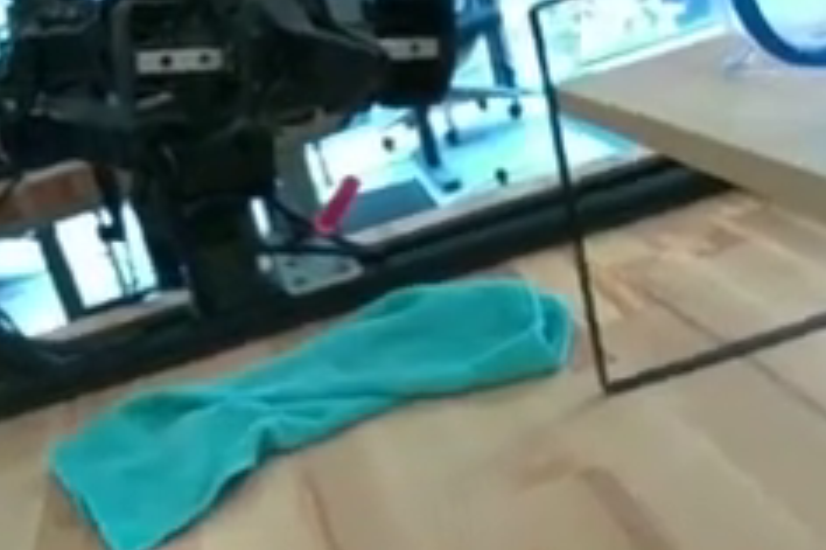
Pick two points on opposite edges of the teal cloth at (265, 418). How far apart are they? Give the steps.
Real span ≈ 26.4 cm
Edges: (77, 502), (544, 294)
Span in pixels = √((544 − 77)² + (502 − 294)²) = 511 px
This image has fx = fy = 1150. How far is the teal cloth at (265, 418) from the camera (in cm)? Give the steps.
Depth = focal length × real span ÷ span in pixels = 1150 × 26.4 ÷ 511 = 59.4 cm
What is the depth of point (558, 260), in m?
0.737
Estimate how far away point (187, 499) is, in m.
0.547
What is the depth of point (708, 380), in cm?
52.8
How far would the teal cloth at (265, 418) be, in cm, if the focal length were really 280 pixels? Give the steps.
Depth = focal length × real span ÷ span in pixels = 280 × 26.4 ÷ 511 = 14.5 cm
